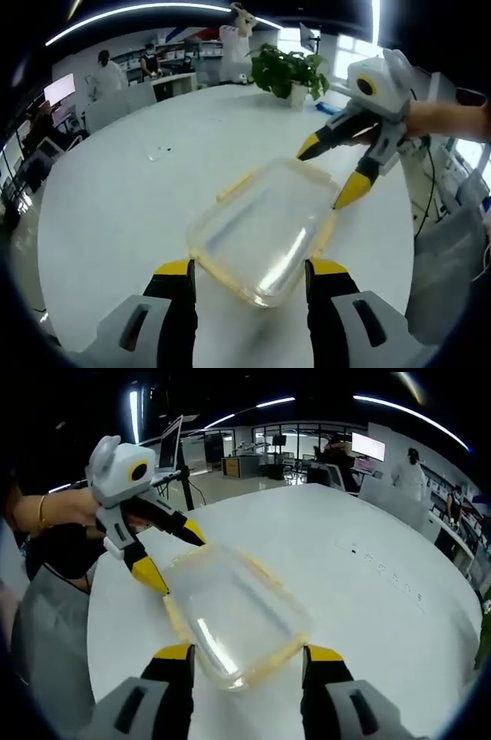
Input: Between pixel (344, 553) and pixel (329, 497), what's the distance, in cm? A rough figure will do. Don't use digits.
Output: forty-eight centimetres
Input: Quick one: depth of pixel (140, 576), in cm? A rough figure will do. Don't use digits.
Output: fourteen centimetres
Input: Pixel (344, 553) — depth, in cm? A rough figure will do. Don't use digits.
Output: thirty-two centimetres
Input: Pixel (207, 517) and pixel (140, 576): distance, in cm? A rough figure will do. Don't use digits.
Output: thirty-seven centimetres
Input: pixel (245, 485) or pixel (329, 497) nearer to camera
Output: pixel (329, 497)
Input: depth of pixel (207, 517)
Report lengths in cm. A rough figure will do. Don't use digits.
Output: forty-eight centimetres
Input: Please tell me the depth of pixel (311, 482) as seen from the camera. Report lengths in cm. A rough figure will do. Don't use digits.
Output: three hundred thirty-four centimetres
